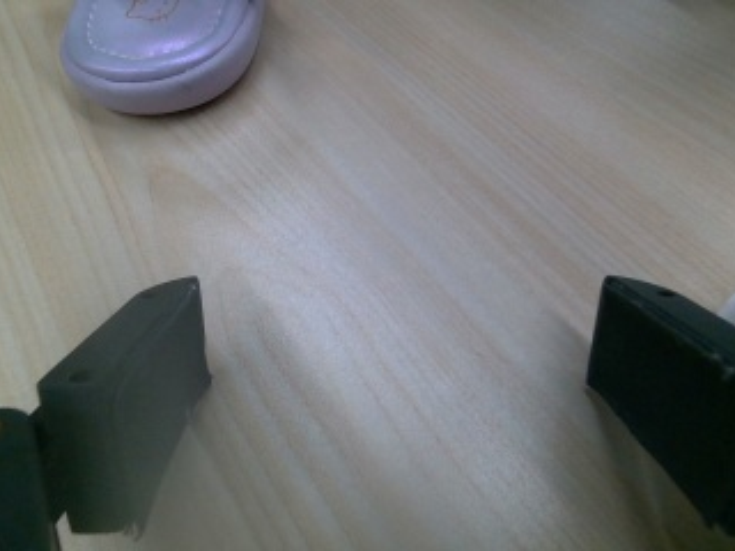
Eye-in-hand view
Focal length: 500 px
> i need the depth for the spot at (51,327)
Somewhere near 10.9 cm.
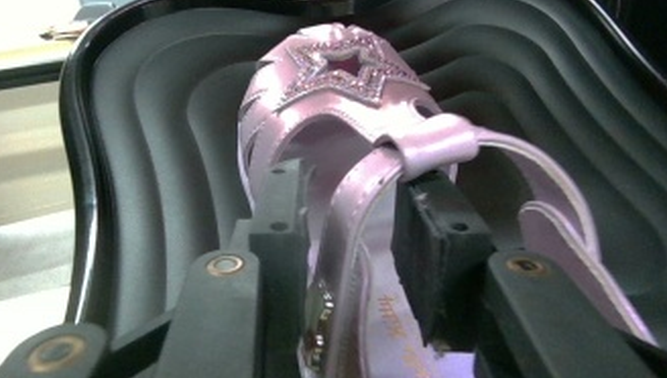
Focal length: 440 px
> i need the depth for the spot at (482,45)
Somewhere near 23.6 cm.
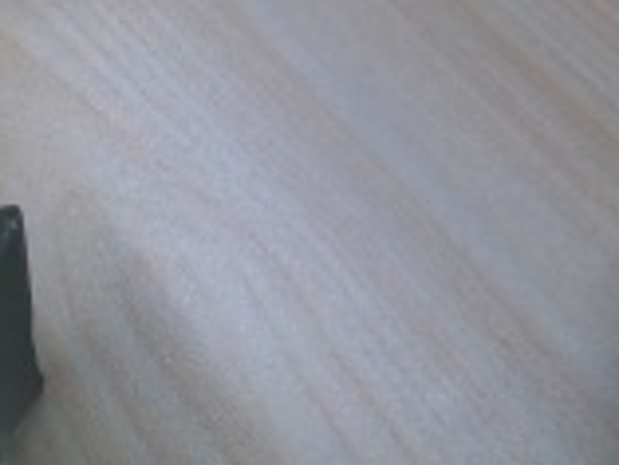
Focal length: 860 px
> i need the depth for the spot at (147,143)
Somewhere near 12.0 cm.
